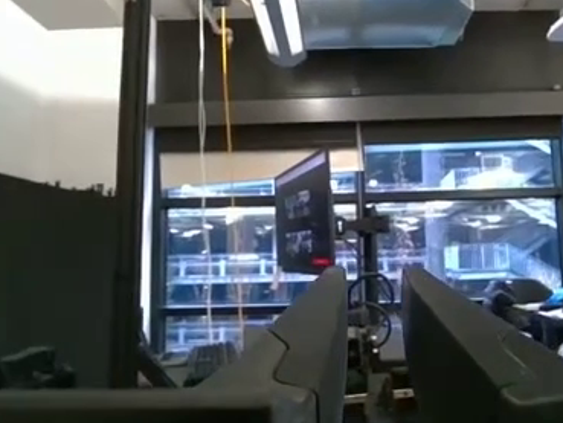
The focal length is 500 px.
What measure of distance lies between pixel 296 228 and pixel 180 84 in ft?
9.504

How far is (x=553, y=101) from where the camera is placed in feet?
11.652

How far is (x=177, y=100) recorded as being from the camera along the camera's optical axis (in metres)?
4.016

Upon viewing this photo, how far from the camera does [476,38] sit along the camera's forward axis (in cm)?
369.4

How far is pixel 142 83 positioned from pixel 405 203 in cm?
318.4

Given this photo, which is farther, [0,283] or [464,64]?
[464,64]

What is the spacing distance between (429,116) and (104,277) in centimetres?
259.2

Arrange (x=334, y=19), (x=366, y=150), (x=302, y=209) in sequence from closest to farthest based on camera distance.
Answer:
(x=302, y=209), (x=334, y=19), (x=366, y=150)

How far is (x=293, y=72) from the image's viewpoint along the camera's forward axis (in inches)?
152.77

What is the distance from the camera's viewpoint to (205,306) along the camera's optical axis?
384.1 centimetres

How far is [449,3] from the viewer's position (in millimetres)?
3169

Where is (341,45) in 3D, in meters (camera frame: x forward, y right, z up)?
(3.695, 0.459, 1.262)

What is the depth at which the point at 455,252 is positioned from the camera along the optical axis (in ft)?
12.142

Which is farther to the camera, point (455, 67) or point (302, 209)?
point (455, 67)

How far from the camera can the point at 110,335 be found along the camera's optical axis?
0.816 meters

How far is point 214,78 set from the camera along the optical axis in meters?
3.989

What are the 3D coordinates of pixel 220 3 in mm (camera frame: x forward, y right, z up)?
(3806, -455, 1588)

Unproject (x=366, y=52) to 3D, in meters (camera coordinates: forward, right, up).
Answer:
(3.811, 0.678, 1.249)

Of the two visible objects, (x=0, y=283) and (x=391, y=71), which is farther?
(x=391, y=71)

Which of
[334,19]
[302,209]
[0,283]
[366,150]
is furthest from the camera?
[366,150]

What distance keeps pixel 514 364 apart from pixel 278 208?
1583mm

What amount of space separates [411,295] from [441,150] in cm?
391.8

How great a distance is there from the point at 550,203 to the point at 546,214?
3.44 inches
